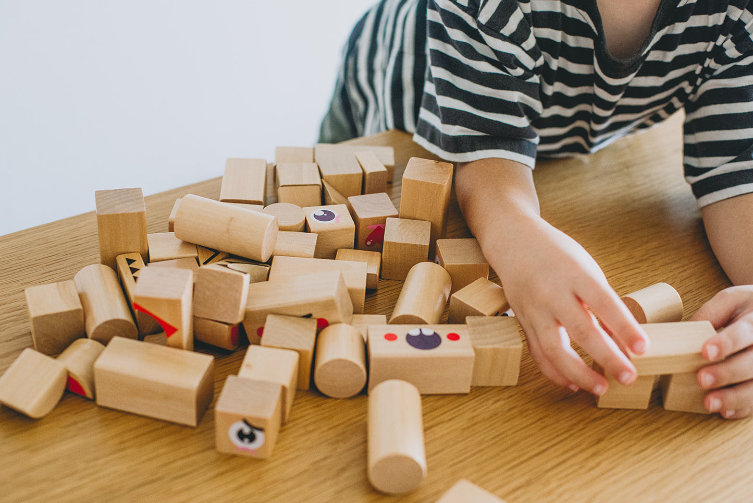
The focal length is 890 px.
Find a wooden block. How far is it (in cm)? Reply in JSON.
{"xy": [154, 381], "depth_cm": 43.6}
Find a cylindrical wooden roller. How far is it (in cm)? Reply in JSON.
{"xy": [395, 438], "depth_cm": 41.6}
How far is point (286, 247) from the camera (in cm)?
51.9
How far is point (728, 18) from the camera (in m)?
0.60
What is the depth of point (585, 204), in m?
0.63
